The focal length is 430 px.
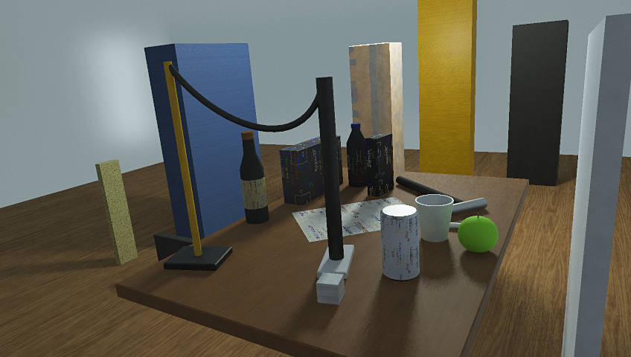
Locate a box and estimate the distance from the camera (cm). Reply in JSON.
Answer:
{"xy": [379, 163], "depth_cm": 119.8}

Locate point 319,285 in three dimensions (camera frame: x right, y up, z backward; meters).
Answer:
(0.007, -0.173, -0.690)

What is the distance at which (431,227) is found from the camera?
2.897ft

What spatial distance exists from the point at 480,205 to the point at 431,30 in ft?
4.831

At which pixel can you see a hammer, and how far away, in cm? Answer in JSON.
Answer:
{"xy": [457, 204], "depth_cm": 103.0}

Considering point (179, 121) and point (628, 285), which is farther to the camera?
point (628, 285)

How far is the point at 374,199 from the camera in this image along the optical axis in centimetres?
119.4

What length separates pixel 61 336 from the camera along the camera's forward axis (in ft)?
6.771

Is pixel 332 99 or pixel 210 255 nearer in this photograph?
pixel 332 99

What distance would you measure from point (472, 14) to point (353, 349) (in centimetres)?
201.2

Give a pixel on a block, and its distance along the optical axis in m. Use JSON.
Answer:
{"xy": [330, 288], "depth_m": 0.686}

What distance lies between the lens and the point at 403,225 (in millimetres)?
716

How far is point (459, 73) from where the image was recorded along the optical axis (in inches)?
87.34

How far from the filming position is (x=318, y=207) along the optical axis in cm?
116.9

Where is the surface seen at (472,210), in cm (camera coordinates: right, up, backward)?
(38.4, -7.7, -104.1)

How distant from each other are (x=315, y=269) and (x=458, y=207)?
415 mm

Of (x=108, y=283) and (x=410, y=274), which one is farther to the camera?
(x=108, y=283)

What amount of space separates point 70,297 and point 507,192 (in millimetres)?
2398

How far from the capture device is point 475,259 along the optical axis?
0.803 metres

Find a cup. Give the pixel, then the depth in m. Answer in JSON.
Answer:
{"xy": [434, 216], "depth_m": 0.870}

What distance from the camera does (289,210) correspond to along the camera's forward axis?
115.8 centimetres
